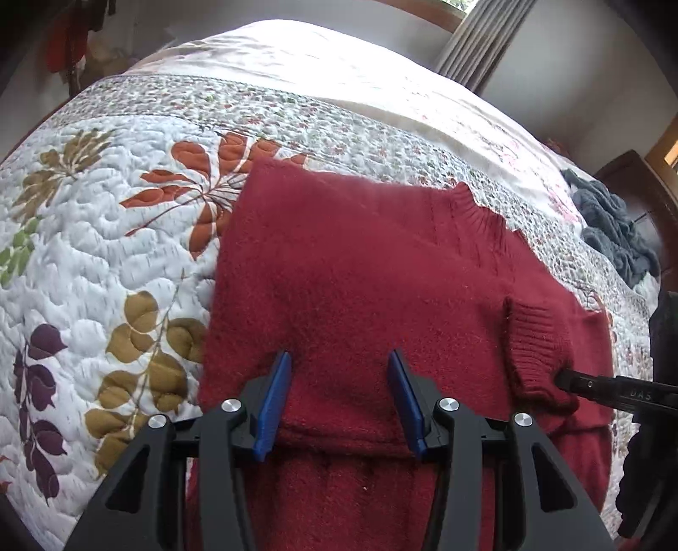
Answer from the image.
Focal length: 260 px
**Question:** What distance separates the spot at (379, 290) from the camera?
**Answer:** 14.0 centimetres

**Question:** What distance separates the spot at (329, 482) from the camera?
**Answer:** 9.0 centimetres

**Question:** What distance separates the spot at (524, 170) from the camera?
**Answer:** 48.8 centimetres

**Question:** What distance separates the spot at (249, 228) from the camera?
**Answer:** 13.5 centimetres

